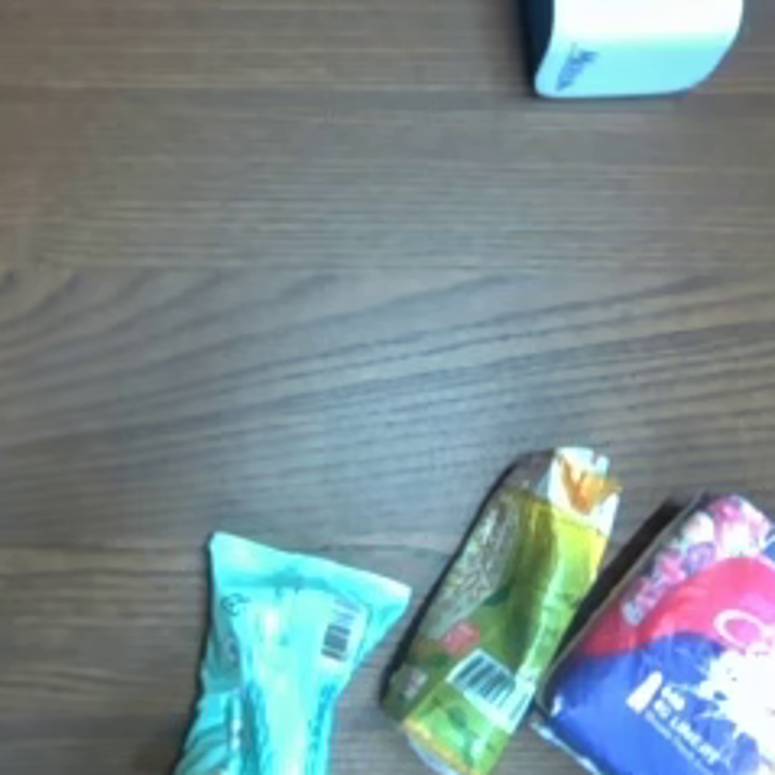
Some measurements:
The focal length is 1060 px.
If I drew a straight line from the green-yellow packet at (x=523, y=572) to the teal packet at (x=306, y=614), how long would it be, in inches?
3.5 inches
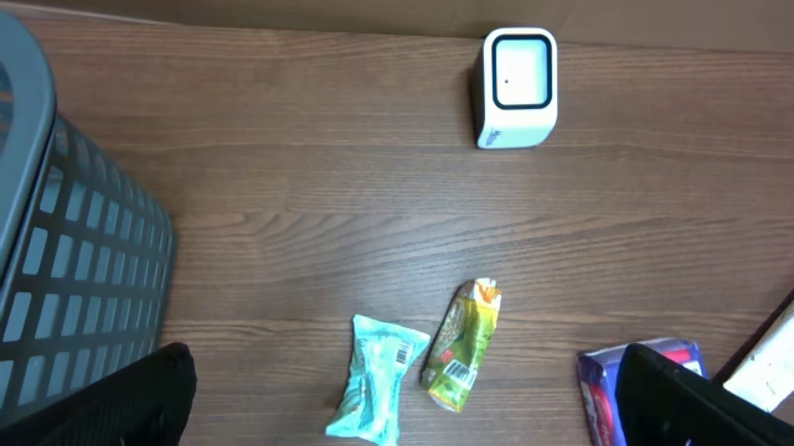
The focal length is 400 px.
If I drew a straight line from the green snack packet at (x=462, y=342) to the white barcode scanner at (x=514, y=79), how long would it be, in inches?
11.9 inches
